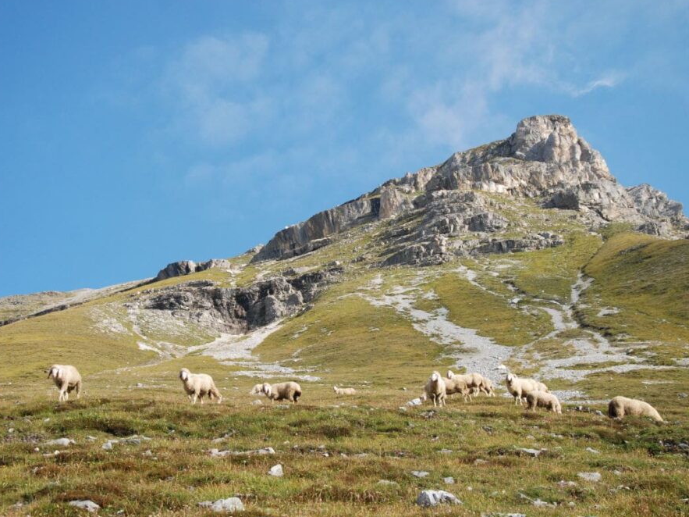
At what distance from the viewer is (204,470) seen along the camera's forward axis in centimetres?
1393

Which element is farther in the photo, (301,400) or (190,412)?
(301,400)

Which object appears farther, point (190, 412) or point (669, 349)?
point (669, 349)

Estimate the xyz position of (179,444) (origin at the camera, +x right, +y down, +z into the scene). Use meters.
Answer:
(-5.94, 6.72, 18.58)

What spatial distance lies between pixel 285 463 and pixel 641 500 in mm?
9384

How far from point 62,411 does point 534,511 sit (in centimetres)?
2180

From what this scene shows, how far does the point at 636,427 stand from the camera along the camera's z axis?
2466 centimetres

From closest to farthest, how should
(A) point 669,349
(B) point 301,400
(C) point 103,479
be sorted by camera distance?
(C) point 103,479 < (B) point 301,400 < (A) point 669,349

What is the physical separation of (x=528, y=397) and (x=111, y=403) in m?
24.9

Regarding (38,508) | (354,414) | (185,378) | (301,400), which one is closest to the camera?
(38,508)

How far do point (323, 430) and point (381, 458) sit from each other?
17.1 feet

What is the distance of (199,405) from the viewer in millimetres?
28218

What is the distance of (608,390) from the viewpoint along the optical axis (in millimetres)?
48429

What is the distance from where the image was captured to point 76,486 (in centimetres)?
1164

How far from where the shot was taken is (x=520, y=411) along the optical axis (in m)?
30.9

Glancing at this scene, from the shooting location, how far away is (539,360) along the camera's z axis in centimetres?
8015

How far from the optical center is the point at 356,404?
3265cm

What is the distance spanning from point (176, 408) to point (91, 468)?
12.2 metres

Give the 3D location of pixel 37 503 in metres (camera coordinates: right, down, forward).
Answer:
(-6.19, 4.94, 10.38)

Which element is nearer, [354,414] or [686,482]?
[686,482]

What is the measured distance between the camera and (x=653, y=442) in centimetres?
2174

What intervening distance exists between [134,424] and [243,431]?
4.65 metres

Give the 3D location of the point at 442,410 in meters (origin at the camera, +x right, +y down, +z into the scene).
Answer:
(5.35, 8.29, 28.23)
